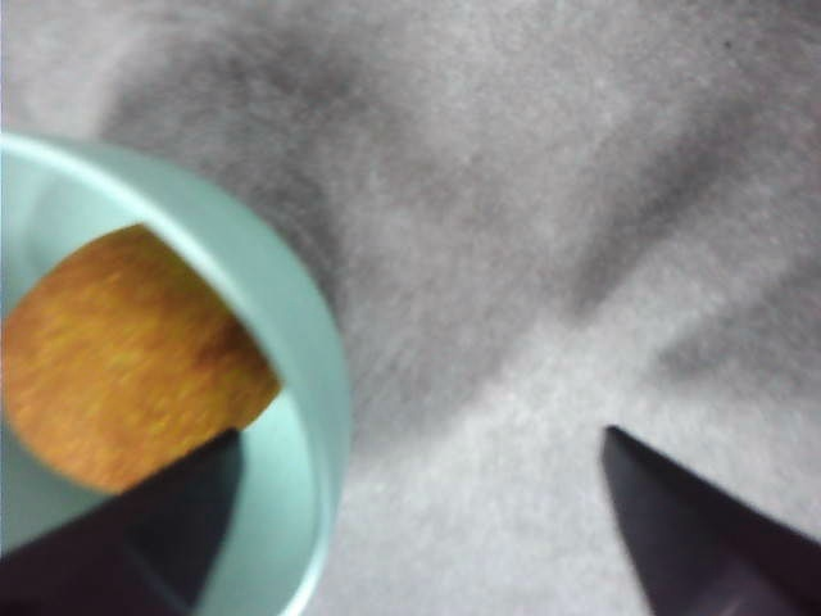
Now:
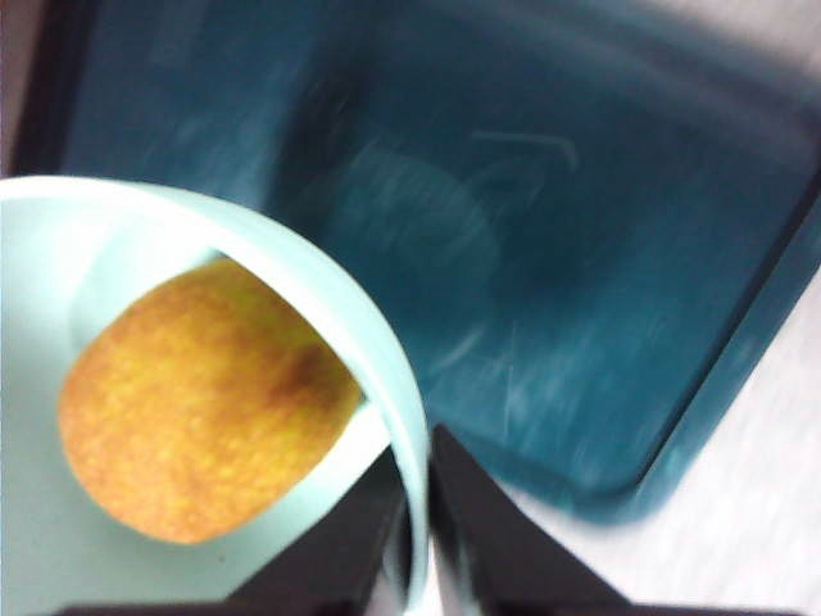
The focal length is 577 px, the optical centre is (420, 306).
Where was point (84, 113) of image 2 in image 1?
out of view
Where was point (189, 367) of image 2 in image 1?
moved
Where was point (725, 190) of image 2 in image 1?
out of view
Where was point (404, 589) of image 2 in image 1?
moved
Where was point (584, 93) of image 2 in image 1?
out of view
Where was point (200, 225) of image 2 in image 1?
moved
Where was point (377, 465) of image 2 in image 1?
on the gripper
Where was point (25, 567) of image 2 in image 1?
out of view
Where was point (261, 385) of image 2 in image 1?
moved
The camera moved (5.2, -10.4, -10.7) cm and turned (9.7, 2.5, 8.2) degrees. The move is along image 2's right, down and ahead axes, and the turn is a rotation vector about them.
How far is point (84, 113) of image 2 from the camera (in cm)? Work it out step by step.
Match in image 1: out of view, so can't triangulate
Depth ≈ 20.9 cm
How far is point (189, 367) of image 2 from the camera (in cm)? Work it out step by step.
Match in image 1: it moved, so can't triangulate
Depth ≈ 11.0 cm
